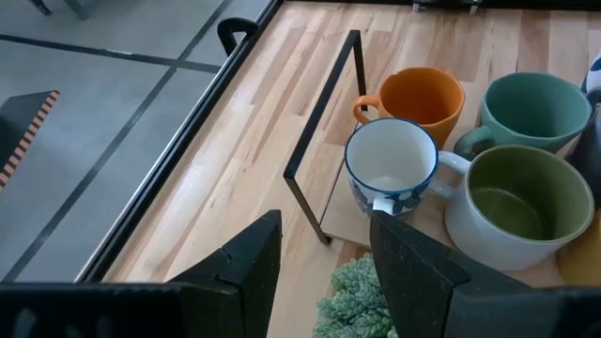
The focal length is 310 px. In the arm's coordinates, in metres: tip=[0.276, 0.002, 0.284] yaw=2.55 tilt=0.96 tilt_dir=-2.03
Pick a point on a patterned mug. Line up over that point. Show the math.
Patterned mug: at (391, 153)
Where the gripper would land: (357, 313)
Offset right in the image ≈ 0.052 m
Offset up in the image ≈ 0.151 m
Image right, in the arm's axes = (cos(yaw), sin(yaw)) = (cos(2.55), sin(2.55)) = (-0.830, 0.558)
Image up, in the arm's axes = (-sin(yaw), cos(yaw)) = (-0.558, -0.830)
Move = offset right × image right + offset up × image up = 0.052 × (-0.830, 0.558) + 0.151 × (-0.558, -0.830) = (-0.127, -0.096) m
Target = tip + move = (0.276, 0.002) + (-0.127, -0.096) = (0.149, -0.094) m
Length of the move = √((-0.127)² + (-0.096)²) = 0.159 m
Already lined up (within 0.02 m)? 0.159 ≥ 0.02, so no
